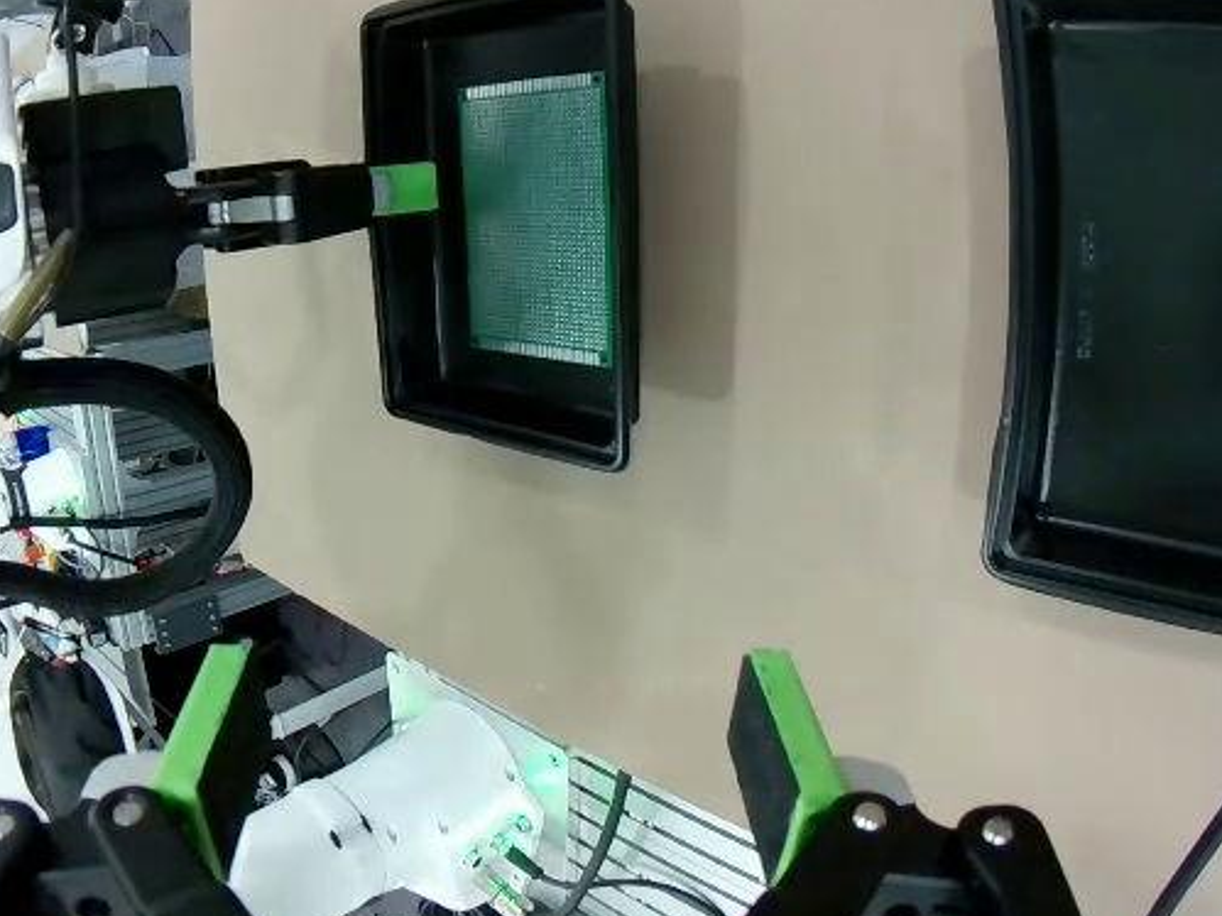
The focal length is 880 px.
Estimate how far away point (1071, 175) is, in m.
0.225
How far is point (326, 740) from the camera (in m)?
2.549
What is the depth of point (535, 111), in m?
0.345
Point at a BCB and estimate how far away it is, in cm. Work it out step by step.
Position in the image: (537, 221)
Opposite edges: (531, 79), (542, 358)
Apparent size = sqrt((542 - 531)^2 + (358 - 79)^2) = 279 px
Actual size: about 11.9 cm
Depth = focal length * actual size / apparent size = 880 * 11.9 / 279 = 37.5 cm
